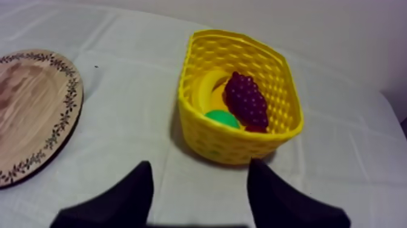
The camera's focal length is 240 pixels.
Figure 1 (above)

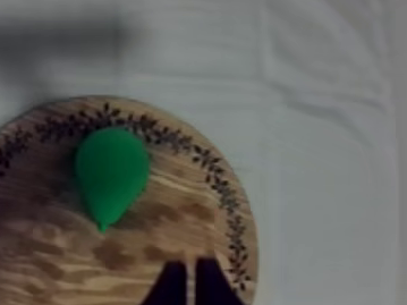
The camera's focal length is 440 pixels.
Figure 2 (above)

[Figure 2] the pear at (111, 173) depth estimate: 33.5 cm
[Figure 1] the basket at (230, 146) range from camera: 29.4 cm
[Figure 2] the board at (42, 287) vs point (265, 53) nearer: the board at (42, 287)
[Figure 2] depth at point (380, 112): 53.2 cm
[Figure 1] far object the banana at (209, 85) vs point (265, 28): point (265, 28)
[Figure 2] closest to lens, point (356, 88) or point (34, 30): point (34, 30)
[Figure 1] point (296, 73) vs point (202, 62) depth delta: 15.8 cm
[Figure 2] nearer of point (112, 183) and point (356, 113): point (112, 183)
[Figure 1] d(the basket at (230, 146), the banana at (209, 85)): 15.9 cm
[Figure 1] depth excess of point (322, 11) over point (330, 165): 12.2 cm
